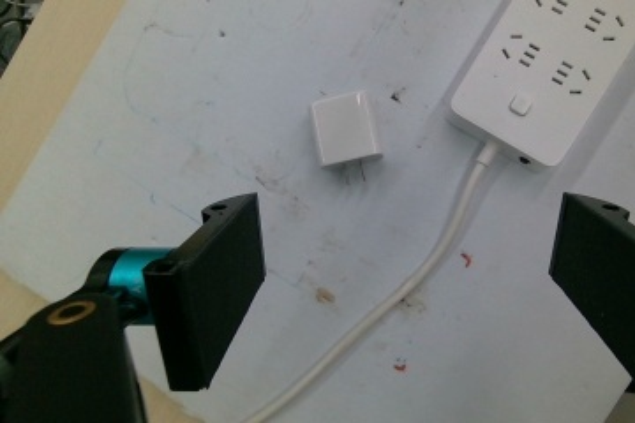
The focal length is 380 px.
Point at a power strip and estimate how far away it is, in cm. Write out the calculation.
Location: (554, 51)
Endpoints: (497, 25), (604, 91)
Span in pixels = √((604 − 497)² + (91 − 25)²) = 126 px
True span ≈ 8.4 cm
Depth = focal length × true span ÷ span in pixels = 380 × 8.4 ÷ 126 = 25.3 cm
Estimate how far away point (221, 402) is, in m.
0.301
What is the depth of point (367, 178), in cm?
29.7
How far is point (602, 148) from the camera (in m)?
0.279
